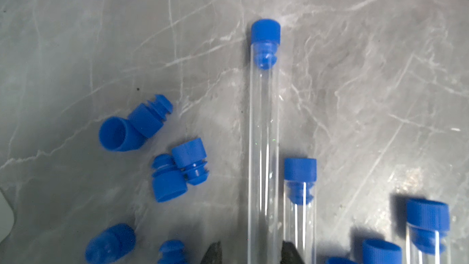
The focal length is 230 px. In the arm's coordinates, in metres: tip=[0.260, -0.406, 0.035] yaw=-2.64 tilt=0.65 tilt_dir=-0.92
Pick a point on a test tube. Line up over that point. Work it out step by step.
Test tube: pixel (428, 213)
Spot straight below the gripper: (260, 239)
Gap right in the picture ≈ 0.073 m
Gap up in the picture ≈ 0.015 m
Picture right, in the arm's axes = (cos(yaw), sin(yaw)) = (cos(-2.64), sin(-2.64)) = (-0.877, -0.481)
Picture up, in the arm's axes = (-sin(yaw), cos(yaw)) = (0.481, -0.877)
Move = gap right · picture right + gap up · picture up = 0.073 · (-0.877, -0.481) + 0.015 · (0.481, -0.877) = (-0.057, -0.048) m
Goal = tip + move = (0.260, -0.406) + (-0.057, -0.048) = (0.203, -0.454) m
Length of the move = √((-0.057)² + (-0.048)²) = 0.075 m
Lined up before moving (within 0.02 m)? 0.075 ≥ 0.02, so no
